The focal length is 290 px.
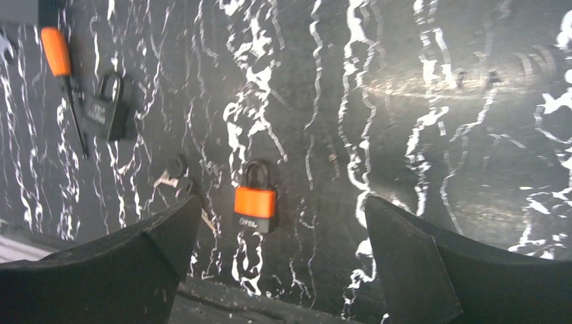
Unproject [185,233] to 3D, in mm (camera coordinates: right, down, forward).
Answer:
(-45, 30, 130)

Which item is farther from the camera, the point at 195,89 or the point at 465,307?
the point at 195,89

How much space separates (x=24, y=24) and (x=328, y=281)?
592 mm

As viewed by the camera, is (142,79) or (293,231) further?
(142,79)

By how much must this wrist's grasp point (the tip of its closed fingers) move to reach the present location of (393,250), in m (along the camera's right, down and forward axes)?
(0.048, 0.015, -0.040)

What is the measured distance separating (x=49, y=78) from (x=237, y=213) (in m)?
0.394

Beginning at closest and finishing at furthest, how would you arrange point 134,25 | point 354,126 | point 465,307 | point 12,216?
point 465,307 < point 354,126 < point 134,25 < point 12,216

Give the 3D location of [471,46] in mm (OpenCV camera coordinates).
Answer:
(142, -90, 222)

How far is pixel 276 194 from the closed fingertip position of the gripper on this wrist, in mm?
158

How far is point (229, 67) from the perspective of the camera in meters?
0.313

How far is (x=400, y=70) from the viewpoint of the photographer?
0.802 ft

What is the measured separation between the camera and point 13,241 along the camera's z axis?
22.06 inches

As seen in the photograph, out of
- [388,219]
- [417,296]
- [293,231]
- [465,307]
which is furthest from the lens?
[293,231]

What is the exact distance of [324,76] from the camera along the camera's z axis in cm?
27.1

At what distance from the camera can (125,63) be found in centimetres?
37.6

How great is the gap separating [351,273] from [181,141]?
0.793ft

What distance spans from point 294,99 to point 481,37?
0.521ft

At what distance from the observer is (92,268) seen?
0.067 m

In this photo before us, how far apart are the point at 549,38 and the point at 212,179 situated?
320 millimetres

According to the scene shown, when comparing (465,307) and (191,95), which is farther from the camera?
(191,95)

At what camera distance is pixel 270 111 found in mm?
299

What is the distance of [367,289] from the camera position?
0.912 ft

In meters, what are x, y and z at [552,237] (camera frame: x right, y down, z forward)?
(0.198, 0.054, 0.215)

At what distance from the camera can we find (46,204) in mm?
494

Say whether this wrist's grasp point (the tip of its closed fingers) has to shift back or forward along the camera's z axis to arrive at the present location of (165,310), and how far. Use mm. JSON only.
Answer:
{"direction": "back", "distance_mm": 44}

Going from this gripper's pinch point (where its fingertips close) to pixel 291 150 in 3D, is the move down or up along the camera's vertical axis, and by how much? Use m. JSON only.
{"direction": "up", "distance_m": 0.032}

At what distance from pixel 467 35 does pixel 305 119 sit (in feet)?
0.478
